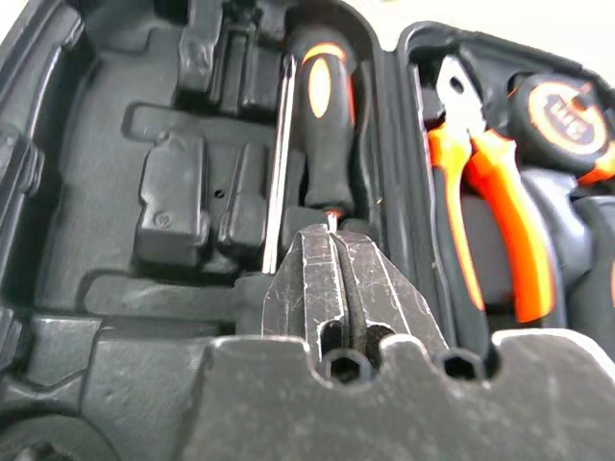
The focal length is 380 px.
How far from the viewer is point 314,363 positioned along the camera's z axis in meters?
0.06

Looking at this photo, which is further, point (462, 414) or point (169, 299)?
point (169, 299)

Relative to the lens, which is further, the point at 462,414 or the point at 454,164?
the point at 454,164

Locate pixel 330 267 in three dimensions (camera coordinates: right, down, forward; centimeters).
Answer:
(0.6, 0.7, 7.5)

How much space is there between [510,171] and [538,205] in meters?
0.02

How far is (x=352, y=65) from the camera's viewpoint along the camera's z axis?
0.520 feet

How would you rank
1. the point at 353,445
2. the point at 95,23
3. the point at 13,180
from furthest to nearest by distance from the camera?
1. the point at 95,23
2. the point at 13,180
3. the point at 353,445

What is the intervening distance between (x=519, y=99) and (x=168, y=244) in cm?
16.6

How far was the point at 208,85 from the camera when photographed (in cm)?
14.4

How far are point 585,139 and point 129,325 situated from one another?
206 mm

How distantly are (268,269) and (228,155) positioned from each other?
51 millimetres

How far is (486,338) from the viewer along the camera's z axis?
0.12 metres

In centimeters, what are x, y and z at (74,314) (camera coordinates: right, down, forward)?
(-7.2, 2.7, 11.8)

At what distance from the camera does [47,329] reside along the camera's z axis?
0.373 feet

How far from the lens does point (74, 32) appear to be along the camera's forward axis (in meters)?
0.15

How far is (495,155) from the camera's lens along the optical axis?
0.501ft

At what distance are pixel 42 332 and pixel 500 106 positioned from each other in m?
0.20

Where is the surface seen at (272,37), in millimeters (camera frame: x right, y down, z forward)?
(-12, -82, 160)

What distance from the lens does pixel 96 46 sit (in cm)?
15.8

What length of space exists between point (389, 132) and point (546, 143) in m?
0.08

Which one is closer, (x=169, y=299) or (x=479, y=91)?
(x=169, y=299)

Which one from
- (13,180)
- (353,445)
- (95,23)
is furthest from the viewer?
(95,23)

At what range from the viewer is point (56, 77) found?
0.451ft
